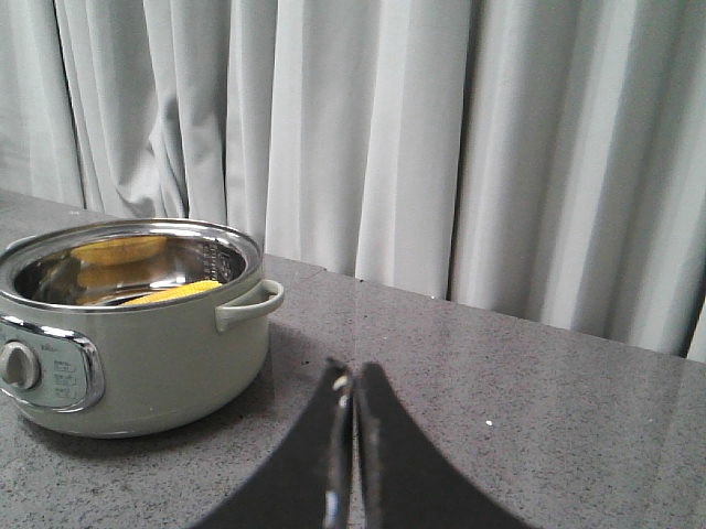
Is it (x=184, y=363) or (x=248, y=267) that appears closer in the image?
(x=184, y=363)

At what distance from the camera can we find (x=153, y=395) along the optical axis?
0.445 meters

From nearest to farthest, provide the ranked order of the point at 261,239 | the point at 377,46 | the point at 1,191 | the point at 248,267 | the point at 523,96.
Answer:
the point at 248,267
the point at 523,96
the point at 377,46
the point at 261,239
the point at 1,191

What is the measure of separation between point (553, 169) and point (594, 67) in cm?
12.6

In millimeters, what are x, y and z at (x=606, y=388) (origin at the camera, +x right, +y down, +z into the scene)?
(269, 147, 588)

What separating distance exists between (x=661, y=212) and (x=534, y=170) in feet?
0.503

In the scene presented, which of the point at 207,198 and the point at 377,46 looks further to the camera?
the point at 207,198

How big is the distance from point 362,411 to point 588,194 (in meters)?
0.641

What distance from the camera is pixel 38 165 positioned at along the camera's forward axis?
118.6 cm

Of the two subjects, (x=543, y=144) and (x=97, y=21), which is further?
(x=97, y=21)

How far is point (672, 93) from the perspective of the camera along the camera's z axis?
61.2 centimetres

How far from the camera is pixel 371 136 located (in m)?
0.769

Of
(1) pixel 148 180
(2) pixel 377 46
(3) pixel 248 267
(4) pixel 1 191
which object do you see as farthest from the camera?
(4) pixel 1 191

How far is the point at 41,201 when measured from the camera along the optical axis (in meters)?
1.164

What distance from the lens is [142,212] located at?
1031mm

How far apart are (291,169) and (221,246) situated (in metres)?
0.278

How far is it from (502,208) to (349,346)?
27.2cm

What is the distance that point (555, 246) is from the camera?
0.710 m

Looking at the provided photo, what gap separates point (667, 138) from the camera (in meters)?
0.625

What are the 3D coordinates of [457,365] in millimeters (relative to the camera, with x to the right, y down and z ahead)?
(115, 129, 620)

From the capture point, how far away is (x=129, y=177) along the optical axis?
1034 mm

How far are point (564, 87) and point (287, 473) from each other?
685 millimetres

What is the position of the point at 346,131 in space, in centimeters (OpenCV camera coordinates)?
(-1.5, -18.0, 79.9)
